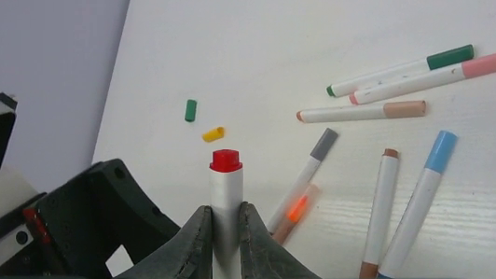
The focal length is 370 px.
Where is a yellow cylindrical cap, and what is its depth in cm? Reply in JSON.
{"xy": [216, 133], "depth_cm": 45.9}
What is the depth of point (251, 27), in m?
0.474
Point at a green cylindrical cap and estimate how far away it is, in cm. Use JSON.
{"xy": [465, 52], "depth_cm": 26.9}
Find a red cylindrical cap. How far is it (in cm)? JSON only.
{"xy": [225, 160], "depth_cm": 13.6}
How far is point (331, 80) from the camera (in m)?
0.361
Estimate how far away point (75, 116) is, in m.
0.734
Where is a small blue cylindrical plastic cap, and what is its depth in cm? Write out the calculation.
Position in the image: (438, 159)
Edges: (433, 170), (450, 132)
Size in the image = sqrt((450 - 433)**2 + (170 - 132)**2) = 42 px
Actual size ~ 3.0 cm
Distance from the camera = focal length * actual size / size in the image = 370 * 3.0 / 42 = 26.4 cm
